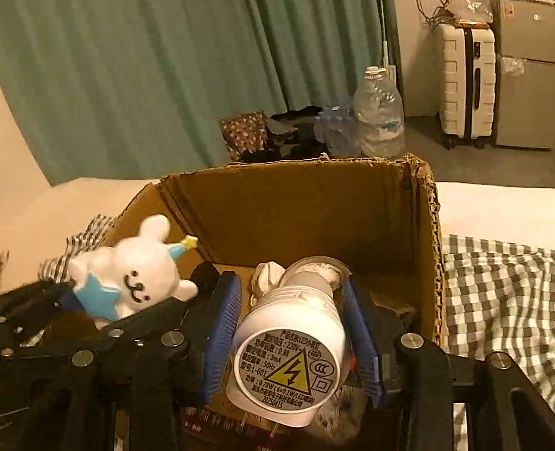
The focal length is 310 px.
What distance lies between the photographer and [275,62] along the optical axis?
1.87 m

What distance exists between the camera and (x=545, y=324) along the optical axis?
20.1cm

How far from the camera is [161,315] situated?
15.0 centimetres

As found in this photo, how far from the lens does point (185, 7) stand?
1.19 meters

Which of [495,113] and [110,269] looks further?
[495,113]

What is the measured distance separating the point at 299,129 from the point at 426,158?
31.03 inches

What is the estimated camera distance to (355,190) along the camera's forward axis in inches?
9.39

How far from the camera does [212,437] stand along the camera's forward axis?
7.91 inches

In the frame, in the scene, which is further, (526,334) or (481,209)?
(481,209)

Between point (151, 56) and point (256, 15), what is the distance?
941 millimetres

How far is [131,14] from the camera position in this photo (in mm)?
923

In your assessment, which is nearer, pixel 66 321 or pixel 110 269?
pixel 110 269

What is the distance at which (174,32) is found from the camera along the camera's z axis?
3.703ft

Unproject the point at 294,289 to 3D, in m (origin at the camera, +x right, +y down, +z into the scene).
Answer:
(0.006, 0.024, 0.112)

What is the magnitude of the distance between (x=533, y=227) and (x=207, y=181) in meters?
0.38

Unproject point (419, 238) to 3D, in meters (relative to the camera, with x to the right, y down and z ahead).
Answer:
(0.115, 0.012, 0.233)

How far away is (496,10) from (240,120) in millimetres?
1499

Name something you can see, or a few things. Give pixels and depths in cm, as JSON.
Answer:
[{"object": "white night light", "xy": [292, 356], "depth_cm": 9.3}]
